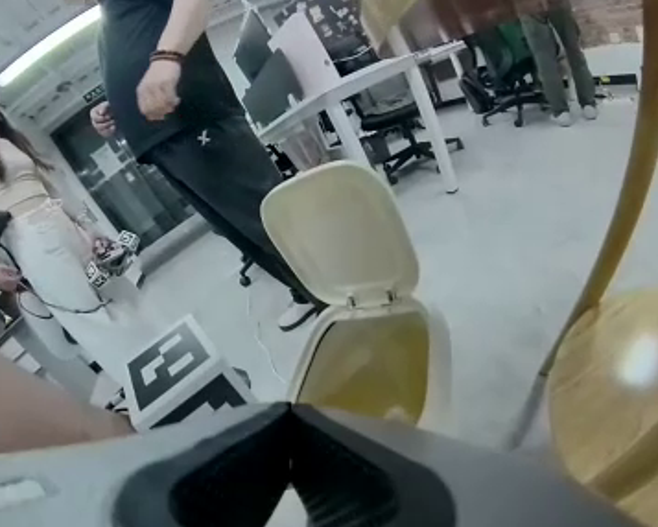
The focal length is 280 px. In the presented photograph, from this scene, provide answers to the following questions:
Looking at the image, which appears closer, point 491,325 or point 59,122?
point 491,325

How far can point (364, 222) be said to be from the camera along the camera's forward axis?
0.348 m

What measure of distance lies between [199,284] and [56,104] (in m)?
3.362

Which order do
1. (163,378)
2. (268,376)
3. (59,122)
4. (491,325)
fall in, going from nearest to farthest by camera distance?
1. (163,378)
2. (491,325)
3. (268,376)
4. (59,122)

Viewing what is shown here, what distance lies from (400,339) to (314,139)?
6.127ft

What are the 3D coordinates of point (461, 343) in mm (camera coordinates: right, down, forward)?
(391, 232, 772)

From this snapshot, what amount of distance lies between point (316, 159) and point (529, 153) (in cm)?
144.9

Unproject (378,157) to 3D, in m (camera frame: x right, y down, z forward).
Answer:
(0.486, -1.002, 2.552)

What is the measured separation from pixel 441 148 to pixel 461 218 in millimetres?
379

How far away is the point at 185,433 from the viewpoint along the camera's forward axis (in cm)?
7.1

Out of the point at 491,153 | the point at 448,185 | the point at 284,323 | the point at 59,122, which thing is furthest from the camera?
the point at 59,122

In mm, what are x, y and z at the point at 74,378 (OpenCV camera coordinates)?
(-1650, 778, 1294)

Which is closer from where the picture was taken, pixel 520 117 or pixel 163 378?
pixel 163 378

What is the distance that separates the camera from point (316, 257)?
40.5cm

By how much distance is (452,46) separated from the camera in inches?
94.41

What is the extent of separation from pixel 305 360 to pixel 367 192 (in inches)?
10.70

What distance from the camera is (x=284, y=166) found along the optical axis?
2294 mm

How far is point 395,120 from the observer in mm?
1686

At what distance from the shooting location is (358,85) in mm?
1014

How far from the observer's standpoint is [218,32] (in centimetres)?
323.7

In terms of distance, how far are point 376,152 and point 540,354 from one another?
2289mm

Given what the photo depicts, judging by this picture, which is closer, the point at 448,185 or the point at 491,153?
the point at 448,185

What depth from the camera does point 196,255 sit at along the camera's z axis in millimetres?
2954
